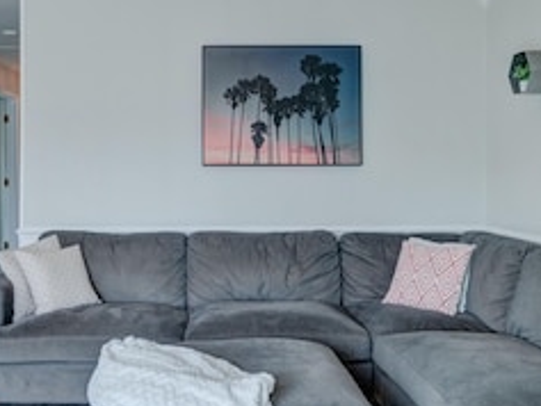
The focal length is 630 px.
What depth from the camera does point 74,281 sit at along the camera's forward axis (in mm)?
3586

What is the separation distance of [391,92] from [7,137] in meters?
4.71

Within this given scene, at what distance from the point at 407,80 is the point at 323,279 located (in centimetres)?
145

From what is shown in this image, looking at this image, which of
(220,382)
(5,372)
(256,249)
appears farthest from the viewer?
(256,249)

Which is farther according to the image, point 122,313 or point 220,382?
point 122,313

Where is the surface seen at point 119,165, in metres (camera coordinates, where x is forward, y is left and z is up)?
(4.11, 1.01, 0.26)

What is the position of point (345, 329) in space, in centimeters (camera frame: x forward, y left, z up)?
(328, -37, -64)

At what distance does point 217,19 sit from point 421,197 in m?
1.80

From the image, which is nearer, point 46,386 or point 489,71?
point 46,386

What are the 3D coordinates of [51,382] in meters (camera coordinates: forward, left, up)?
(3.16, 1.12, -0.90)

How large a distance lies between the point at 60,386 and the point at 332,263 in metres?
1.71

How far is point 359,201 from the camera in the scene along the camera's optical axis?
4250mm

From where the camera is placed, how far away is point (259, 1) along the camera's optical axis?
162 inches

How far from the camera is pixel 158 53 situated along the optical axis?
13.4ft

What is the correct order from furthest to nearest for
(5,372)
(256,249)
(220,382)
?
(256,249)
(5,372)
(220,382)

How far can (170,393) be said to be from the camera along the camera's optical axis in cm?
206

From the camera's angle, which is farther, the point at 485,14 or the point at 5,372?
the point at 485,14

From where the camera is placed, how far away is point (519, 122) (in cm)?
387

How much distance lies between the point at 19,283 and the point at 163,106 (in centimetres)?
146

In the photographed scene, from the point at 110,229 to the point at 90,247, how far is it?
1.05 feet

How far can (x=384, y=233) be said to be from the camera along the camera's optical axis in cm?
408

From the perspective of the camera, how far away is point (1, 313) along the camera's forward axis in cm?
327

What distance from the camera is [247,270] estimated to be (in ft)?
12.6
